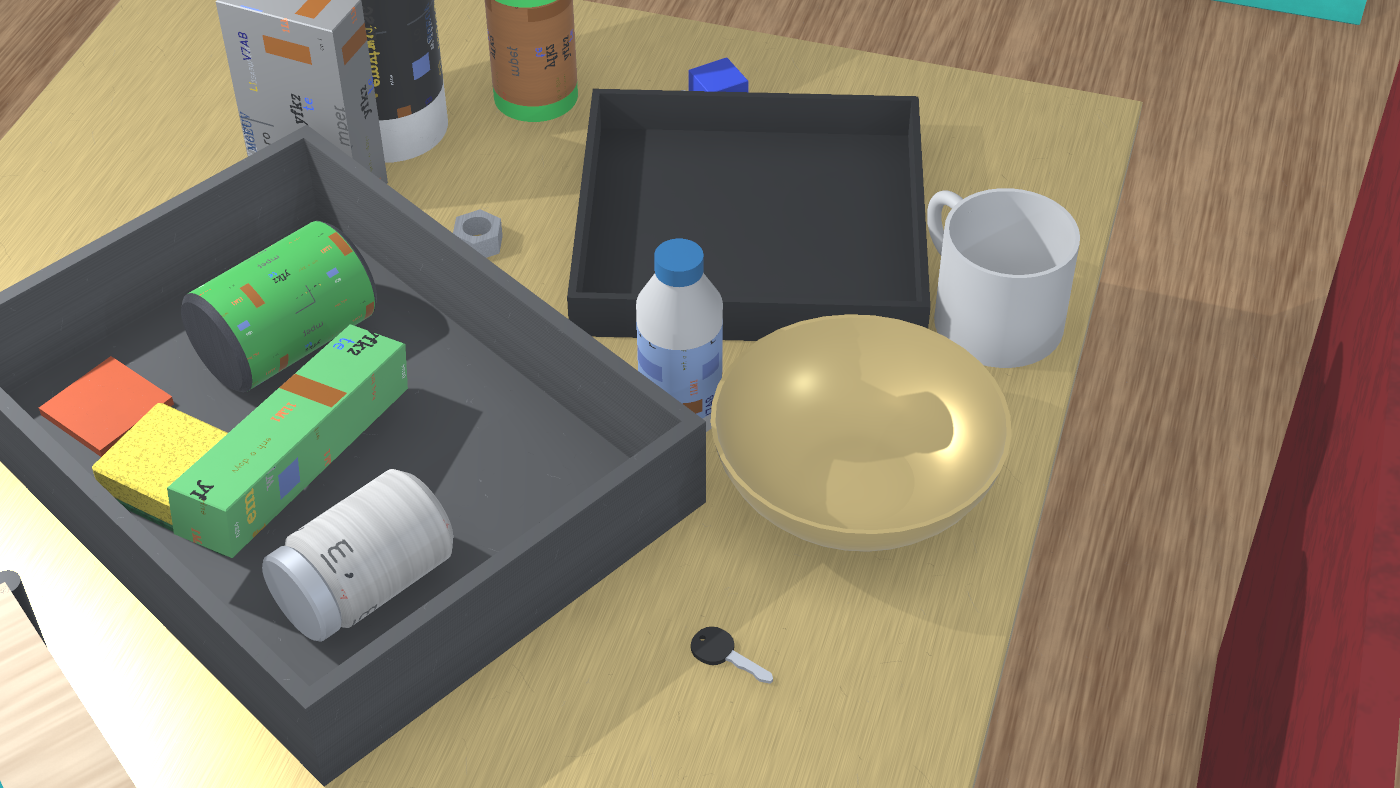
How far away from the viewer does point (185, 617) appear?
1.169 m

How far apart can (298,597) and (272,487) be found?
2.99 inches

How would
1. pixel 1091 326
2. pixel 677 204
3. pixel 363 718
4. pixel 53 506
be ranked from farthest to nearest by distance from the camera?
pixel 1091 326 > pixel 677 204 > pixel 53 506 > pixel 363 718

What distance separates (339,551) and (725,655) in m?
0.233

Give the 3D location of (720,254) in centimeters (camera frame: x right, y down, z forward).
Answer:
(1.5, -9.9, 144.0)

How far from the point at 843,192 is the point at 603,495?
0.397 m

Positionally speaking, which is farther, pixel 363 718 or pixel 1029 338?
pixel 1029 338

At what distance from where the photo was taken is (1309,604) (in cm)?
128.9

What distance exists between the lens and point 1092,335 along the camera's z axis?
7.630 feet

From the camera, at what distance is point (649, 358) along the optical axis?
1.279 metres

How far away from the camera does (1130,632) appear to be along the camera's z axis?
80.01 inches

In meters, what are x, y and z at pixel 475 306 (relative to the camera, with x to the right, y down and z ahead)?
(-0.150, -0.058, 1.356)

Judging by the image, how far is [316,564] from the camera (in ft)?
3.834

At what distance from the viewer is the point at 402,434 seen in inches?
51.97

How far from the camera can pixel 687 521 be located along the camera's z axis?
127.3cm

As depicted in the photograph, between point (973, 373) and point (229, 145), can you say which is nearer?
point (973, 373)

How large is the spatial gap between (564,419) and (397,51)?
1.028ft
